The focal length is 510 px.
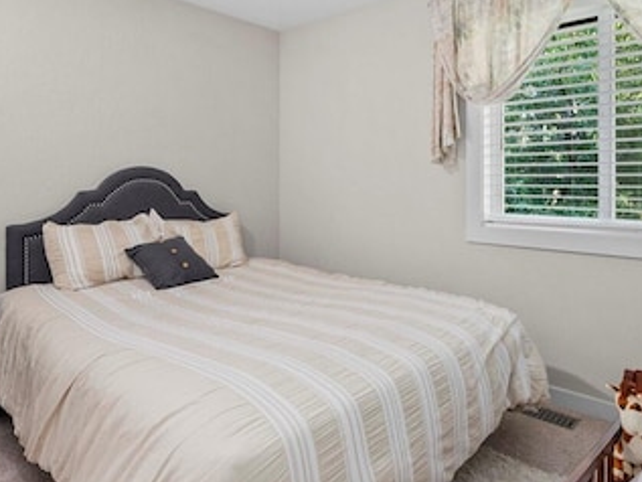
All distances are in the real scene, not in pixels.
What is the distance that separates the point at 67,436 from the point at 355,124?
2697mm

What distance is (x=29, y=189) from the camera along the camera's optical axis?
2.95 meters

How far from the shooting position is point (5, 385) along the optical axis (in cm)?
236

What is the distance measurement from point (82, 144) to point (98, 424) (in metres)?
2.11

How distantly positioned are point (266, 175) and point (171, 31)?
4.24ft

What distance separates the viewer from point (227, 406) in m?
1.39

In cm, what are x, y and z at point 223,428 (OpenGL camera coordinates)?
(-24, -47, -130)

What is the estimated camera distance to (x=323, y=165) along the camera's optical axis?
12.9ft

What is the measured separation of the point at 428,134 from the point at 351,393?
2.16 m

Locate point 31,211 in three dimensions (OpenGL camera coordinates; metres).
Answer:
(-1.68, 0.18, -2.97)

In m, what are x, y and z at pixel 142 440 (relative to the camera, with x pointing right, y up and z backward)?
(-0.47, -0.53, -1.37)

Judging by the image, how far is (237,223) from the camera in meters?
3.65

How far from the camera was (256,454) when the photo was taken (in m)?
1.24

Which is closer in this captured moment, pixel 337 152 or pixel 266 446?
pixel 266 446

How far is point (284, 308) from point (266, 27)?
267cm

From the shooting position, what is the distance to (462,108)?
121 inches

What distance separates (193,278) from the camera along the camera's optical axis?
297cm

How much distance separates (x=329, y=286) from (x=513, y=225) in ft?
3.77

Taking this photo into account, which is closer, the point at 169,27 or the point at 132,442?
the point at 132,442

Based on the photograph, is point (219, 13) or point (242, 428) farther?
point (219, 13)

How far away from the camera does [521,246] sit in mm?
2898

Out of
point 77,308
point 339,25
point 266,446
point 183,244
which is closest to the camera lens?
point 266,446

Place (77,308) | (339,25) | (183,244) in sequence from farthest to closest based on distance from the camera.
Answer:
(339,25)
(183,244)
(77,308)
